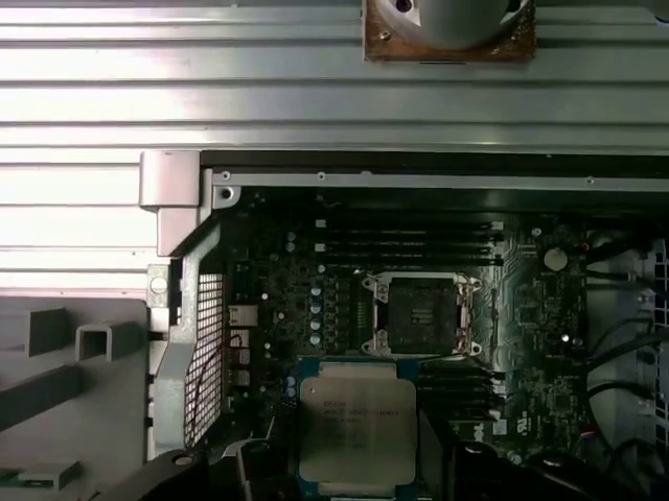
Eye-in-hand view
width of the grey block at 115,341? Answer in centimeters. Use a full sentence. The real width of the grey block at 115,341 is roughly 3.1 cm.
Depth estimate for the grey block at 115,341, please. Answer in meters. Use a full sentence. Relative to the camera, the grey block at 115,341 sits at a depth of 0.345 m.
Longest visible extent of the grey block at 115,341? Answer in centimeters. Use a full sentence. The maximum extent of the grey block at 115,341 is roughly 5.5 cm.
